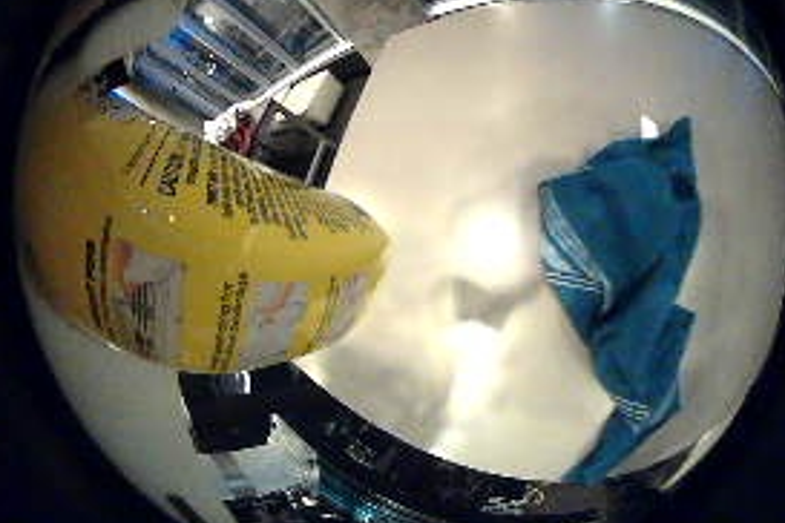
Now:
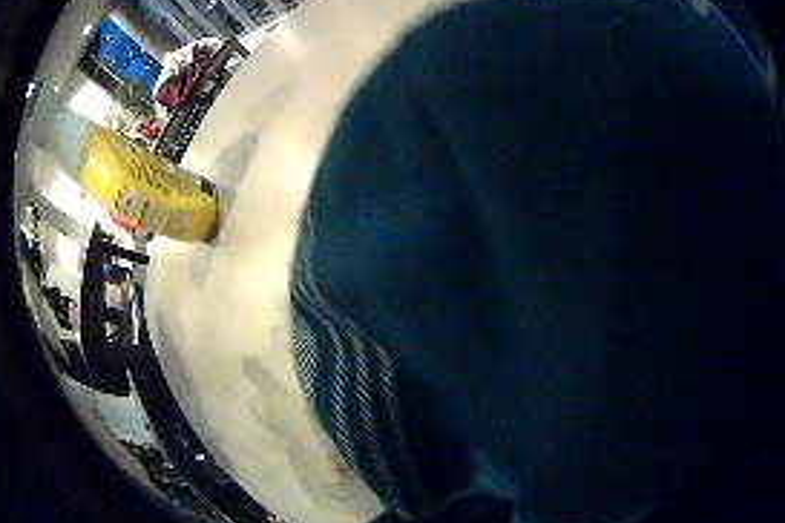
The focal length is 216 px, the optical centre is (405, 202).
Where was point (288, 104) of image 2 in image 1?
[453, 168]
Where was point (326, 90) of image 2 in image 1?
[481, 158]
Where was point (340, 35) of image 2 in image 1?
[459, 114]
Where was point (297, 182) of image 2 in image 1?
[495, 212]
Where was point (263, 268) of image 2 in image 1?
[492, 260]
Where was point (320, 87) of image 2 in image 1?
[474, 156]
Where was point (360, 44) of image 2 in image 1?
[484, 124]
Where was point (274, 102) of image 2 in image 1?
[434, 166]
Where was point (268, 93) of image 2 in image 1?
[420, 159]
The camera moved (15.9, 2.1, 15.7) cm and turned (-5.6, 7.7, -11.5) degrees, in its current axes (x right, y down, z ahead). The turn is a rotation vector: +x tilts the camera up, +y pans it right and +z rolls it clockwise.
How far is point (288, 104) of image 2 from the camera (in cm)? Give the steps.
Match in image 1: (453, 168)
Lens distortion: too large to triangulate
Depth ≈ 18.7 cm
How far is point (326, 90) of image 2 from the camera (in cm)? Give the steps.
Match in image 1: (481, 158)
Lens distortion: too large to triangulate
Depth ≈ 17.3 cm
